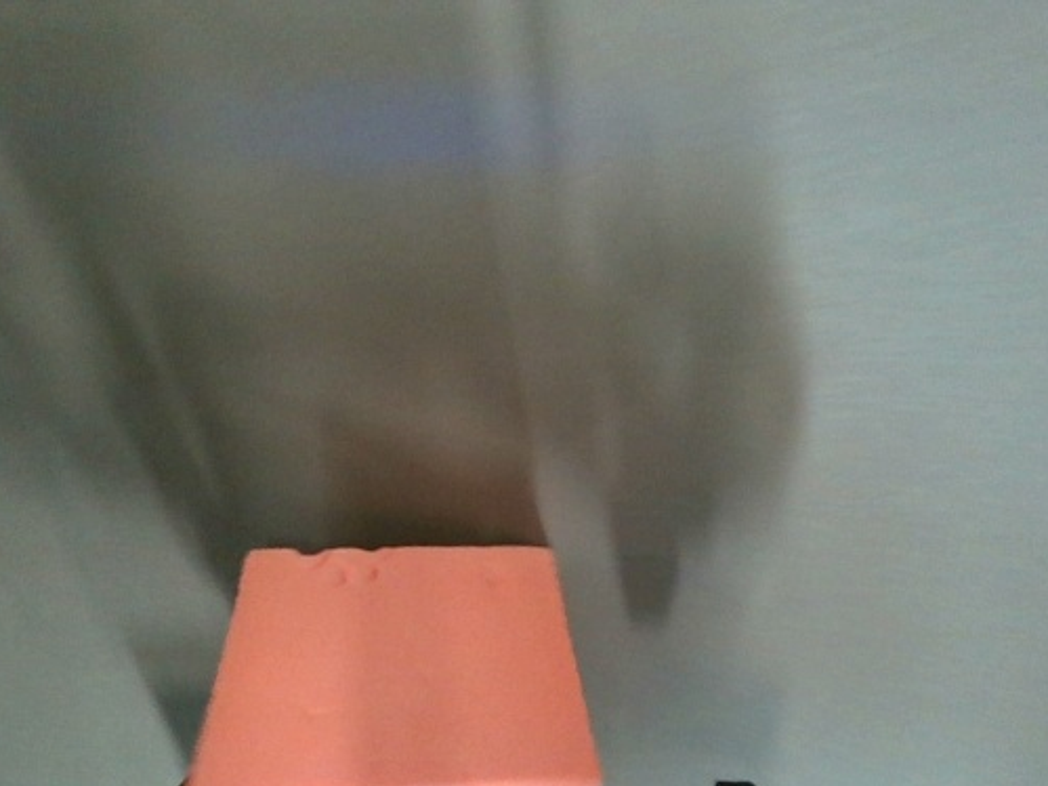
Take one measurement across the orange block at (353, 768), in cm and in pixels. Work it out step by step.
Real size ≈ 5.6 cm
Edges: (193, 773), (598, 762)
Size in the image = sqrt((598 - 193)^2 + (773 - 762)^2) = 405 px
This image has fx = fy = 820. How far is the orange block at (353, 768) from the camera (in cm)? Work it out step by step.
Distance from the camera = focal length * real size / size in the image = 820 * 5.6 / 405 = 11.3 cm
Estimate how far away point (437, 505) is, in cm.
16.4
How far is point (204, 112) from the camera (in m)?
0.126
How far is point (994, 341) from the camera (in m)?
0.132
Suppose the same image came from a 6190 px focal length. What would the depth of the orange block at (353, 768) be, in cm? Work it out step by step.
Distance from the camera = focal length * real size / size in the image = 6190 * 5.6 / 405 = 85.6 cm
